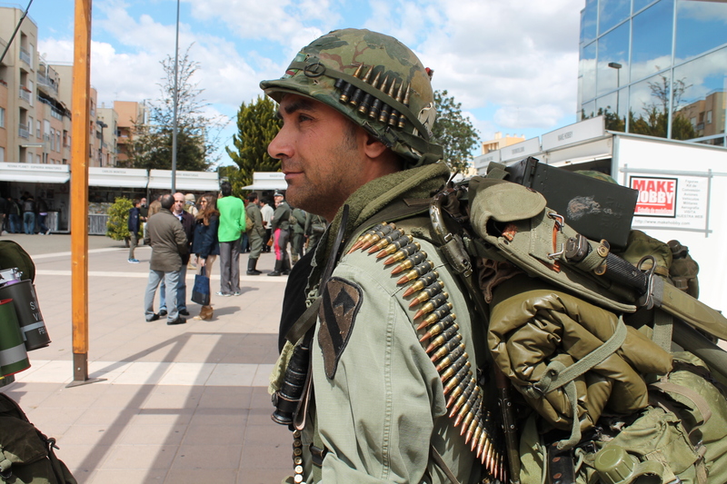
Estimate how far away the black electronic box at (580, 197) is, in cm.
146.8
